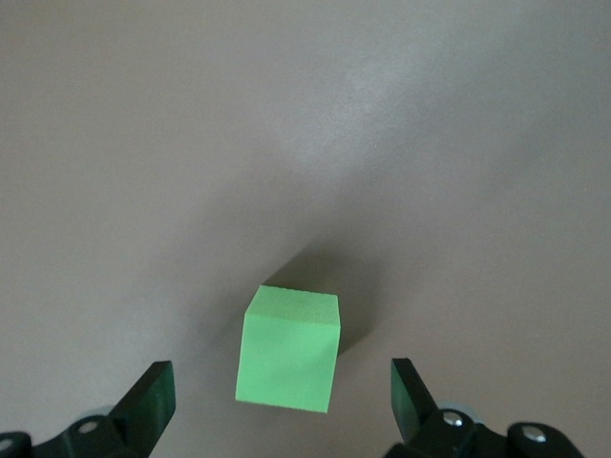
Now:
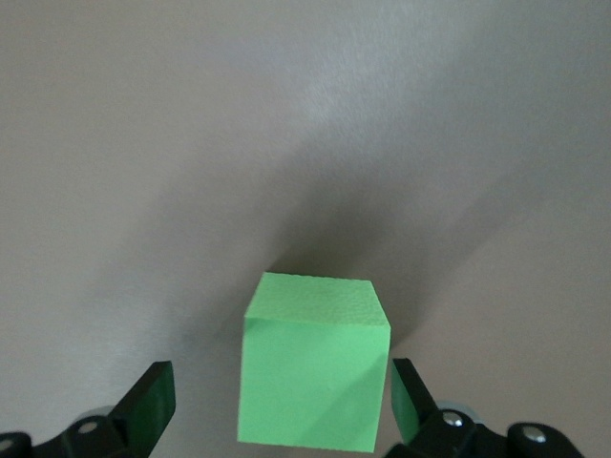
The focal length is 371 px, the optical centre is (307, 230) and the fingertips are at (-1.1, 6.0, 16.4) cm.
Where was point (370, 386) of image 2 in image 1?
[326, 366]
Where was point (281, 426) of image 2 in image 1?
[265, 390]
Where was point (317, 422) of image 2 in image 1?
[289, 389]
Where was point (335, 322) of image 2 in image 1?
[304, 321]
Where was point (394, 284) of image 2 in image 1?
[356, 298]
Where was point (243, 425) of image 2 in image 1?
[239, 388]
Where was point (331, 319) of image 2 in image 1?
[301, 319]
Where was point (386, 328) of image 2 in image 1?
[337, 327]
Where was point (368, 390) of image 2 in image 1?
[324, 369]
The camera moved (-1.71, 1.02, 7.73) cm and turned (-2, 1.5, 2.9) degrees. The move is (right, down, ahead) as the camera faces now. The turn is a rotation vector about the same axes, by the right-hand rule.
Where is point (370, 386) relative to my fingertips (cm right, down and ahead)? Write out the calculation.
In image 1: (326, 366)
Lens distortion: small
Without the rotation = (326, 366) rotated by (2, -1.5, -2.9) degrees = (323, 350)
Disparity in x = 323 - 370 = -47 px
Pixels from centre = 323 - 307 = 16 px
Depth = (focal length × move right - pixels from centre × move ahead) / disparity = (371 × (-1.71) - 16 × 7.73) / (-47) = (-634.41 - 123.68) / (-47) = -758.09 / (-47) = 16.1 cm
Right of the camera = (x - centre x) × depth / focal length = (370 - 307) × 16.1 / 371 = 2.7 cm
Down from the camera = (y - centre y) × depth / focal length = (386 - 230) × 16.1 / 371 = 6.8 cm
Offset = (right, down, depth) - fingertips = (2.7, 6.8, 16.1) - (-1.1, 6.0, 16.4) = (3.8, 0.8, -0.3) cm
Between the fingers? maybe
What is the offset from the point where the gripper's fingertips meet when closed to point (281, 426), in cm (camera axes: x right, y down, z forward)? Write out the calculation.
In image 1: (265, 390)
Lens distortion: small
Without the rotation = (265, 390) rotated by (2, -1.5, -2.9) degrees = (264, 377)
Disparity in y = 377 - 426 = -49 px
Pixels from centre = 377 - 230 = 147 px
Depth = (focal length × move down - pixels from centre × move ahead) / disparity = (371 × 1.02 - 147 × 7.73) / (-49) = (378.42 - 1136.31) / (-49) = -757.89 / (-49) = 15.5 cm
Right of the camera = (x - centre x) × depth / focal length = (281 - 307) × 15.5 / 371 = -1.1 cm
Down from the camera = (y - centre y) × depth / focal length = (426 - 230) × 15.5 / 371 = 8.2 cm
Offset = (right, down, depth) - fingertips = (-1.1, 8.2, 15.5) - (-1.1, 6.0, 16.4) = (0.0, 2.2, -0.9) cm
Between the fingers? no
